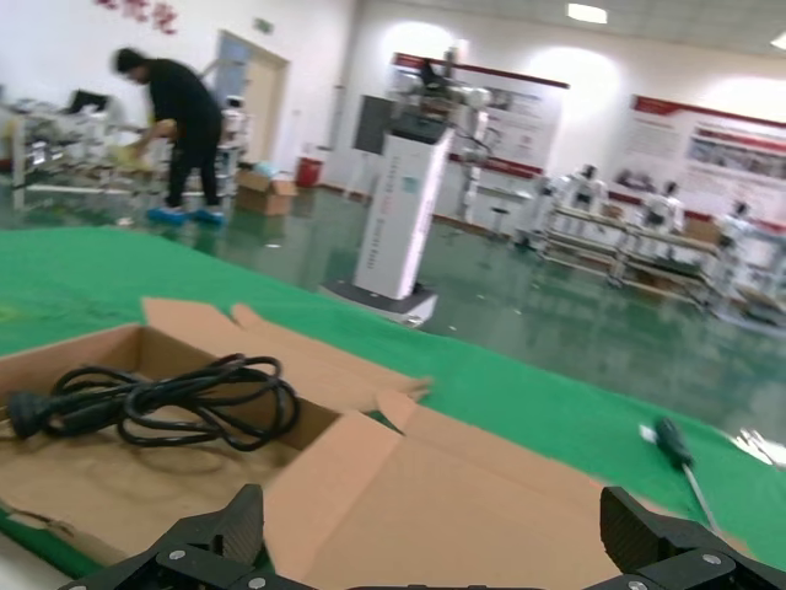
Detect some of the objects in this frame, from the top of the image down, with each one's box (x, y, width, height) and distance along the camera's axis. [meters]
- white robot: [322, 49, 169, 278]; 2.591 m
- red and white poster: [391, 54, 178, 124]; 6.397 m
- black monitor: [65, 90, 46, 24]; 4.206 m
- red and white poster: [609, 96, 177, 129]; 5.854 m
- white robot: [222, 96, 31, 59]; 5.509 m
- red bucket: [296, 157, 27, 31]; 7.237 m
- white robot: [556, 165, 52, 71]; 6.138 m
- brown cardboard box: [236, 170, 61, 45]; 5.655 m
- white robot: [517, 176, 42, 74]; 6.335 m
- white robot: [637, 181, 48, 76]; 5.954 m
- white robot: [715, 202, 39, 98]; 5.746 m
- brown cardboard box: [602, 204, 22, 16]; 6.143 m
- brown cardboard box: [684, 218, 36, 27]; 5.880 m
- open cardboard box: [0, 301, 617, 289]; 0.320 m
- brown cardboard box: [0, 326, 338, 237]; 0.333 m
- black power cable: [6, 355, 294, 97]; 0.376 m
- screwdriver: [655, 418, 66, 118]; 0.587 m

